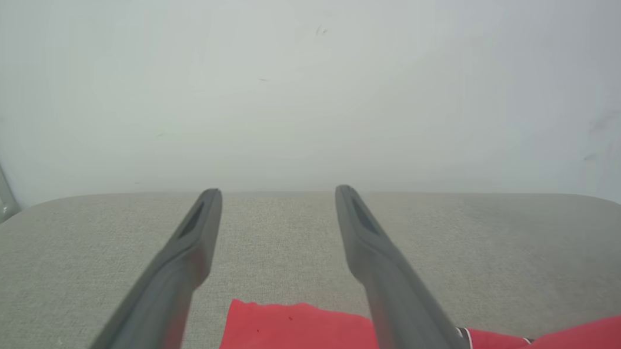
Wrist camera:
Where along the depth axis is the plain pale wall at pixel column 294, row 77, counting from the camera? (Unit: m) 0.559 m
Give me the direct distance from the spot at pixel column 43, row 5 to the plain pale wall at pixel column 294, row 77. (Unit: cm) 44.6 cm
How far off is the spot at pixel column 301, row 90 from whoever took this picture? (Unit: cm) 57.1 cm
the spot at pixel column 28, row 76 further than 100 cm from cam nope
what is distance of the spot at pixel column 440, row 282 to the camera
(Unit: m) 0.319 m
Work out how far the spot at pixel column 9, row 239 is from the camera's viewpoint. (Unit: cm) 33.4 cm
